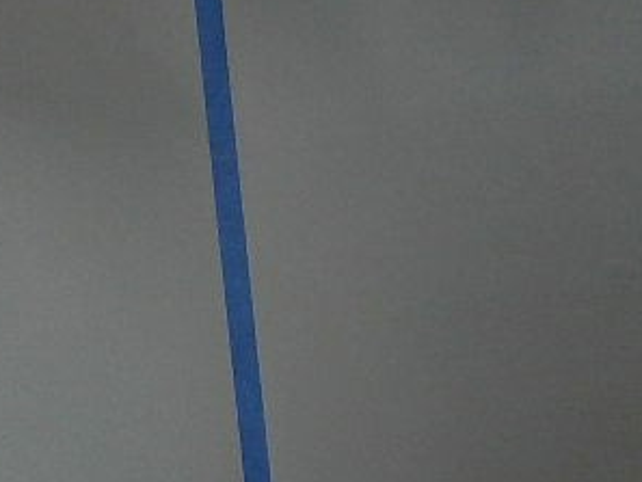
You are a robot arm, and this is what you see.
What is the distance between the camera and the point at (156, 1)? 14.0 inches
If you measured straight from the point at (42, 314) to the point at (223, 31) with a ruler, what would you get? 4.8 inches
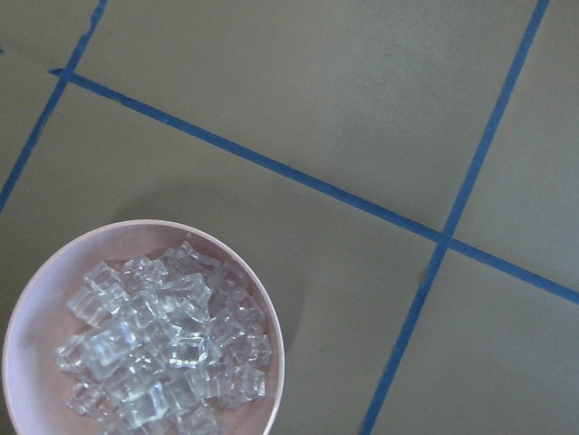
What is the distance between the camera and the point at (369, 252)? 15.4 inches
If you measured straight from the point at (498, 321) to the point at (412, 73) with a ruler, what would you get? 9.7 inches
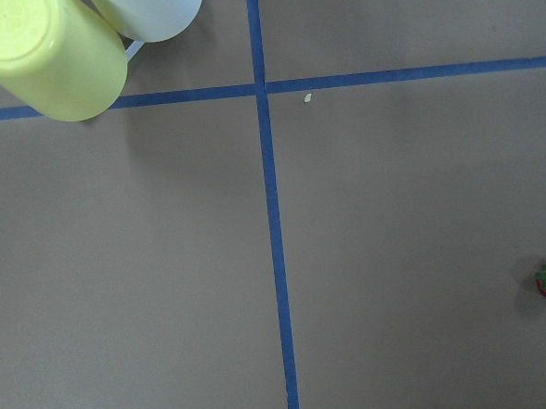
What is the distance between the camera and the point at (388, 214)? 14.6 inches
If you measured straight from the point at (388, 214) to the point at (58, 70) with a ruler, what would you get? 10.6 inches
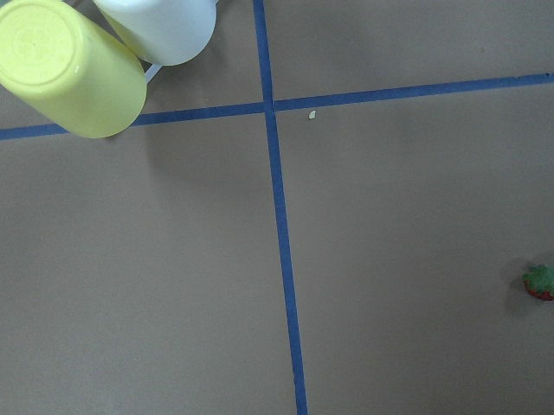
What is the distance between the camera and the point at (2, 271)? 14.5 inches
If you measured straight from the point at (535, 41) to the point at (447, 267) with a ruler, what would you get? 9.0 inches
